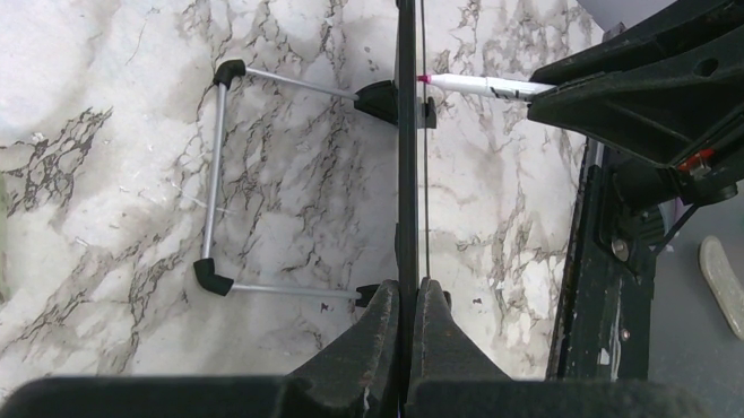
does the gripper's pointing line pass within 1.8 cm of the marker located at (489, 87)
Answer: No
The marker located at (489, 87) — depth?
Answer: Maybe 24.4 cm.
